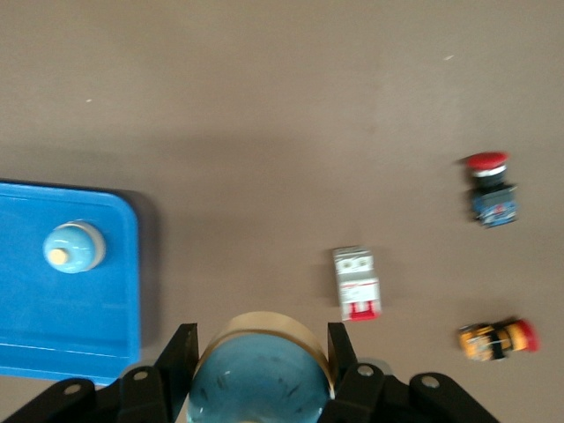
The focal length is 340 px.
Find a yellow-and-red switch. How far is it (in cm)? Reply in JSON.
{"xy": [498, 340], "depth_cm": 40.8}
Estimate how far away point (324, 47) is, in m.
0.366
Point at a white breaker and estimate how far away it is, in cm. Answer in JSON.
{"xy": [355, 283], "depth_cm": 36.1}
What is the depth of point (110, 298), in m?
0.449
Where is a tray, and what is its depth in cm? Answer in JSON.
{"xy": [63, 327], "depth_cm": 46.5}
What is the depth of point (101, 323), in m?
0.459
